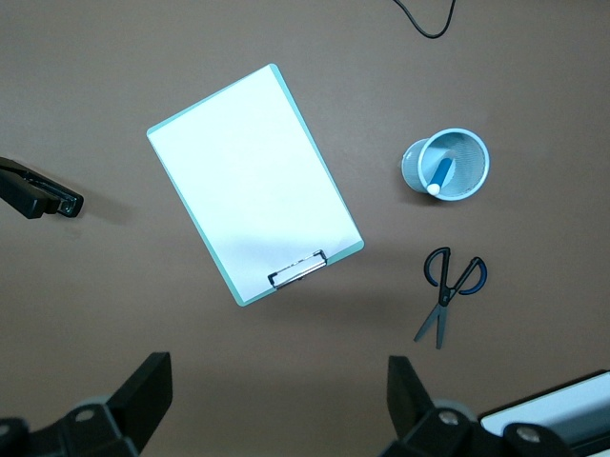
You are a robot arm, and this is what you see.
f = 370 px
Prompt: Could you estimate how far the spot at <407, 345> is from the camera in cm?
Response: 58.9

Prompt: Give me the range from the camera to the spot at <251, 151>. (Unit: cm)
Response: 55.7

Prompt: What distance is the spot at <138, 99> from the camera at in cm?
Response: 55.4

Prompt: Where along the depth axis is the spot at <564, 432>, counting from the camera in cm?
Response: 57.5

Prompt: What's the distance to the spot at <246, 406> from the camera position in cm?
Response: 60.9

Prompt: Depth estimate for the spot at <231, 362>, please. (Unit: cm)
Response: 60.0

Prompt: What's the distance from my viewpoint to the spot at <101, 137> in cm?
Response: 56.2

